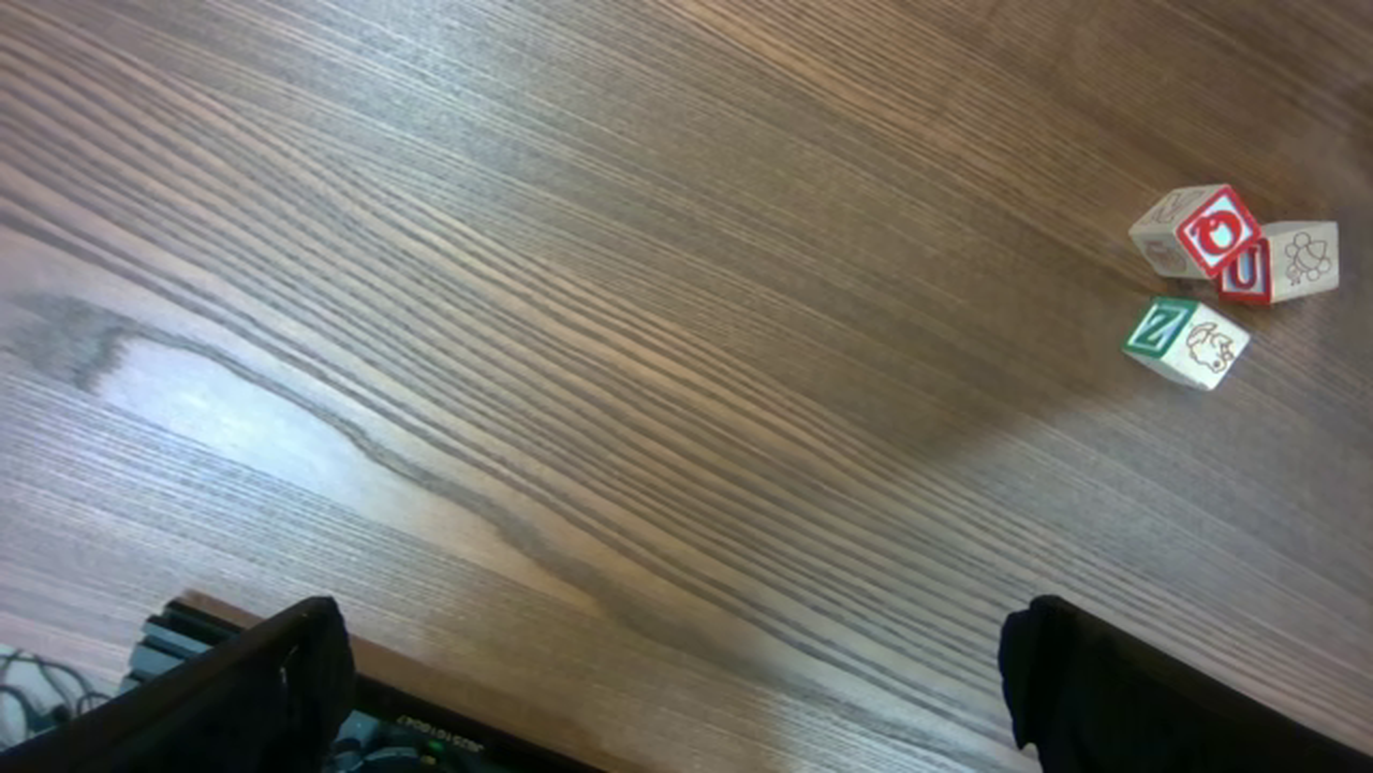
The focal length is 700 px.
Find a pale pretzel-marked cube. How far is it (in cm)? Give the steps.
Pixel: (1185, 342)
Edge pixels: (1165, 376), (1207, 308)
Size in the image = √((1207 − 1165)² + (376 − 308)²) = 80 px
True size ≈ 3.4 cm
Depth = focal length × true size / size in the image = 700 × 3.4 / 80 = 29.8 cm
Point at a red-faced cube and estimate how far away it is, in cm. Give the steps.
Pixel: (1193, 235)
Edge pixels: (1165, 196), (1225, 266)
Size in the image = √((1225 − 1165)² + (266 − 196)²) = 92 px
True size ≈ 4.1 cm
Depth = focal length × true size / size in the image = 700 × 4.1 / 92 = 31.2 cm
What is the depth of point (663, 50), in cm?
30.2
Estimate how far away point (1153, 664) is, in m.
0.072
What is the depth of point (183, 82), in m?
0.297
